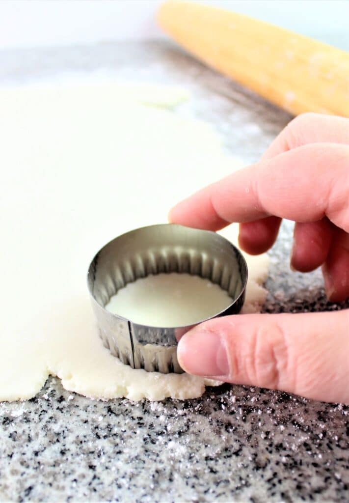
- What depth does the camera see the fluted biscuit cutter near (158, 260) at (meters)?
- 0.240 meters, roughly.
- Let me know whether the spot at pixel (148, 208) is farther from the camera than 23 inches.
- no
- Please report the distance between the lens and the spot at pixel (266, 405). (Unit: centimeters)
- Its depth is about 20.0 centimeters.
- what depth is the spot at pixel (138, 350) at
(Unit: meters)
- Its depth is about 0.199 meters.
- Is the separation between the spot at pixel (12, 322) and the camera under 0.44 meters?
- yes
